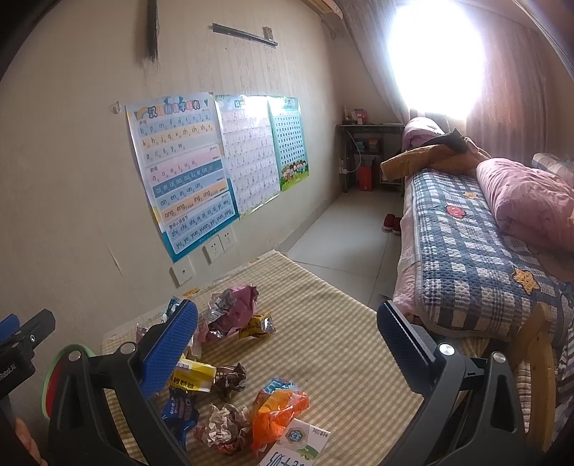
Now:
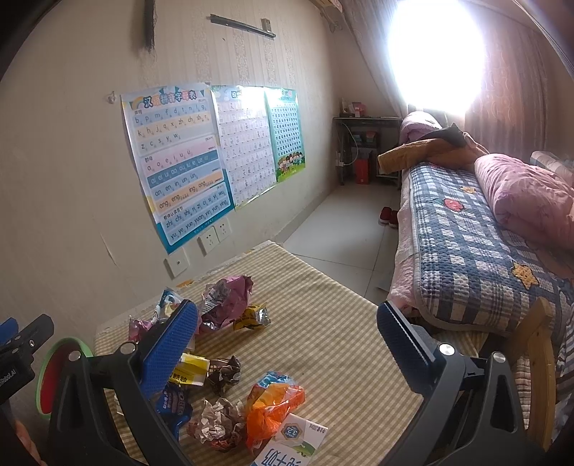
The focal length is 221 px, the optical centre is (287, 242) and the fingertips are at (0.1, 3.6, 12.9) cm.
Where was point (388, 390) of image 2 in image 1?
[390, 395]
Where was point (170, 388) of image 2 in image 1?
[177, 394]
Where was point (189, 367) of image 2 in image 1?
[196, 374]
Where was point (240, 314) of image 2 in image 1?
[246, 323]
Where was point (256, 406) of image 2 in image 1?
[261, 411]
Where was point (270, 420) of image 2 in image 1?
[275, 424]
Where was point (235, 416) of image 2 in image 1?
[241, 421]
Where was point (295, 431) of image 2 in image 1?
[299, 435]
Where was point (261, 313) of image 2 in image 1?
[266, 322]
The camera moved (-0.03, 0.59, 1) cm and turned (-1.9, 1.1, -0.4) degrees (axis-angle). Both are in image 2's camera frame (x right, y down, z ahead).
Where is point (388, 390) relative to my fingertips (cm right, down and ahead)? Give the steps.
In image 1: (390, 395)
Lens distortion: too large to triangulate
Depth by eye ≈ 22.7 cm
Right of the camera ≈ 13.8 cm
Down from the camera ≈ 20.2 cm
Offset = (right, down, depth) − fingertips = (13.8, 20.2, 22.7) − (0.1, 3.6, 12.9) = (13.7, 16.6, 9.8) cm
Would closing now pinch that exact spot? no
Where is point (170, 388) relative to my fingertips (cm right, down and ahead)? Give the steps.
In image 1: (177, 394)
Lens distortion: too large to triangulate
Depth by eye ≈ 22.3 cm
Right of the camera ≈ -16.1 cm
Down from the camera ≈ 20.2 cm
Offset = (right, down, depth) − fingertips = (-16.1, 20.2, 22.3) − (0.1, 3.6, 12.9) = (-16.2, 16.6, 9.4) cm
Would closing now pinch that exact spot? no
